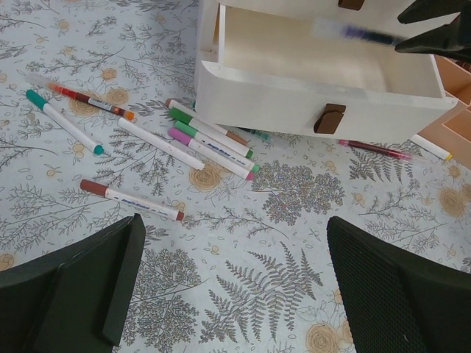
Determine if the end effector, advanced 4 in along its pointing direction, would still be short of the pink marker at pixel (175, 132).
yep
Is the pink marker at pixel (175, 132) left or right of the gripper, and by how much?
left: 8.0 cm
